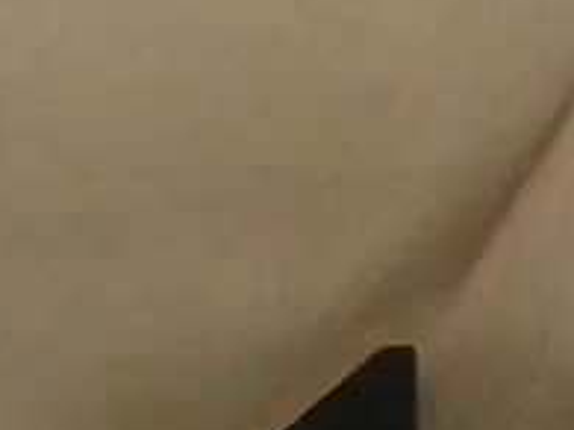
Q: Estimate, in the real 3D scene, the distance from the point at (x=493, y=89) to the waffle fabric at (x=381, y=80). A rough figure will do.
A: 15 mm
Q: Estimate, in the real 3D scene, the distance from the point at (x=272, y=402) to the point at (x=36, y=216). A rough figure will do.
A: 37 mm
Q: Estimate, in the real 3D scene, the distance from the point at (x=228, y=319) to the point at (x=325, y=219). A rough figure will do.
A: 18 mm
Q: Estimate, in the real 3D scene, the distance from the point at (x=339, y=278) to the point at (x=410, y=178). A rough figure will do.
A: 16 mm
